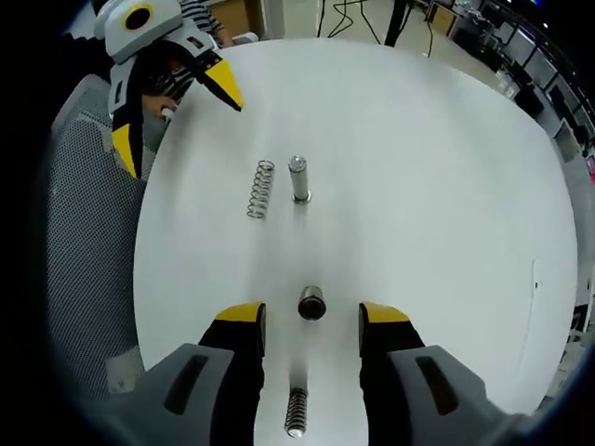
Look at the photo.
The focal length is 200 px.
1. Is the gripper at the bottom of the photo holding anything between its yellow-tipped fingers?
No, its fingers are open and not gripping anything.
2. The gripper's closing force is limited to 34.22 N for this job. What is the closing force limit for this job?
The closing force limit is 34.22 N.
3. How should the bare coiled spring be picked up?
Grip it lightly across its sides.
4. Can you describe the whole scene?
A white table with a rounded edge holds a few small metal parts, including a coiled spring and some cylindrical pieces. Gripper fingers with yellow tips show at the bottom, and another gripper with yellow tips is at the upper left. Part of a room with cables on the floor can be seen beyond the table.
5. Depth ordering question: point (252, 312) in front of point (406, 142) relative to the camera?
yes
